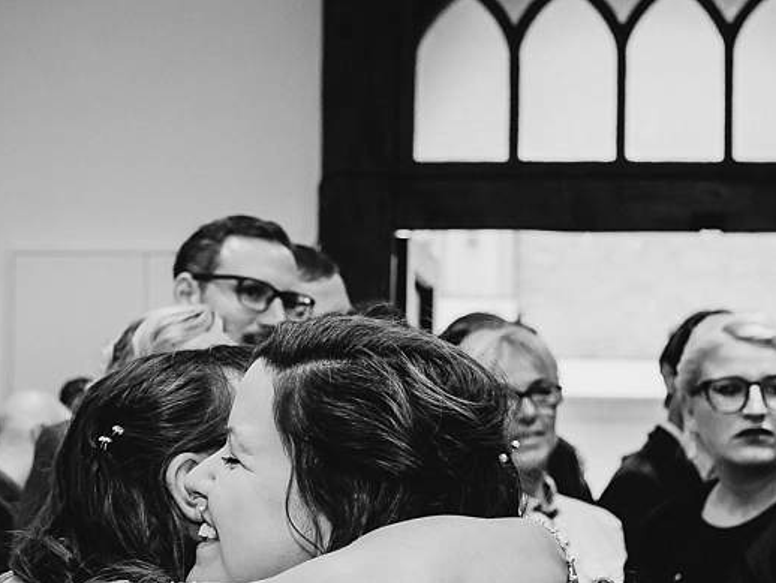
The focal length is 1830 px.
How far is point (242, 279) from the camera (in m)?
3.131
